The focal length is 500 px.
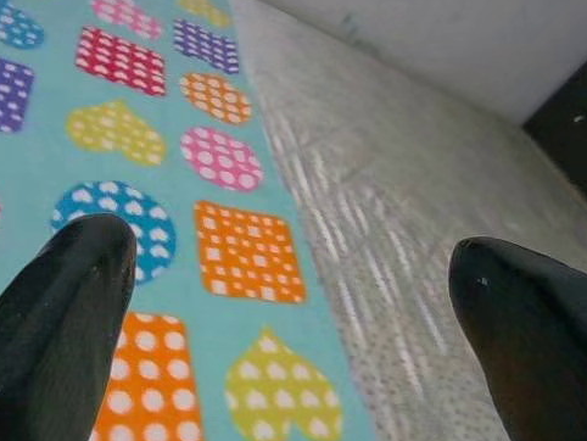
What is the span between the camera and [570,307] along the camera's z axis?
0.240ft

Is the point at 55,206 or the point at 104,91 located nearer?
the point at 55,206

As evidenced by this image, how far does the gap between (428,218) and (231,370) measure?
1.819 ft

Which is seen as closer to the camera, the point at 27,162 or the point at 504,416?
the point at 504,416

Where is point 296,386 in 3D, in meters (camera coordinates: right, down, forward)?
(0.003, 0.158, 0.472)

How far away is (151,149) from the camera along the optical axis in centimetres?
59.7

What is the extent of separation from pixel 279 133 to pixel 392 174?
0.254 meters

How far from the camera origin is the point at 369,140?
997mm

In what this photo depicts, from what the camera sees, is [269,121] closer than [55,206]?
No

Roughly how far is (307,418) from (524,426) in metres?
0.403

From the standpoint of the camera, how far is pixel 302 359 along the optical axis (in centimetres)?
50.0

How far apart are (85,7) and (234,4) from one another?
452 millimetres

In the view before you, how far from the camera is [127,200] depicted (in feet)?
1.694

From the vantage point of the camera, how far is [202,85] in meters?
0.773

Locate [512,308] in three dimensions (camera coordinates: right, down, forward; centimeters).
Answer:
(3.6, 1.4, 8.3)

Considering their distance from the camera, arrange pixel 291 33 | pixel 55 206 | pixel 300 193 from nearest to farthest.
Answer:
pixel 55 206, pixel 300 193, pixel 291 33

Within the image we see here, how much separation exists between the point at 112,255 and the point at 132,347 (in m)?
0.349

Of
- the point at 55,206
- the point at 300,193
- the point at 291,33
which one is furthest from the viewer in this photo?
the point at 291,33

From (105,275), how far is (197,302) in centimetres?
40.6

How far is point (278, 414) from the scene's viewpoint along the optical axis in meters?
0.439

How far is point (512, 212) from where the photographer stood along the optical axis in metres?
1.164

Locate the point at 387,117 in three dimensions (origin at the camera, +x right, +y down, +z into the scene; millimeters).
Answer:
(215, -235, 1151)

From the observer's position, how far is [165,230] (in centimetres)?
51.7
